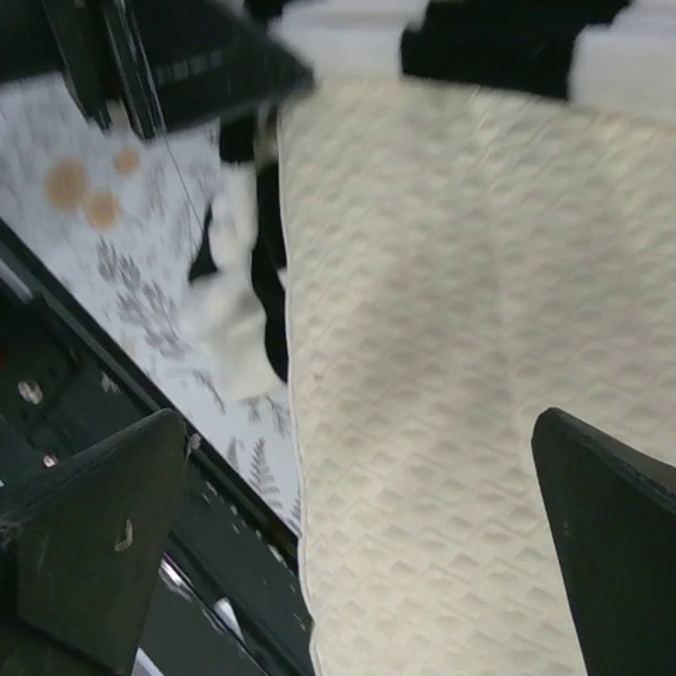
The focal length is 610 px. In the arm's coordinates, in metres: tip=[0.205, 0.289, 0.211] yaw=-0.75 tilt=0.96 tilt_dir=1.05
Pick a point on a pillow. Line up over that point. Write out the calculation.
Pillow: at (604, 282)
Spot straight below the gripper: (441, 402)
Error right in the image ≈ 0.063 m
Error up in the image ≈ 0.047 m
Image right, in the arm's axes = (cos(yaw), sin(yaw)) = (cos(-0.75), sin(-0.75)) = (0.732, -0.682)
Image up, in the arm's axes = (-sin(yaw), cos(yaw)) = (0.682, 0.732)
Move = error right × image right + error up × image up = 0.063 × (0.732, -0.682) + 0.047 × (0.682, 0.732) = (0.078, -0.009) m
Goal = tip + move = (0.205, 0.289) + (0.078, -0.009) = (0.283, 0.280) m
Distance to move = √(0.078² + (-0.009)²) = 0.079 m
Lined up before moving (within 0.02 m)? 0.079 ≥ 0.02, so no
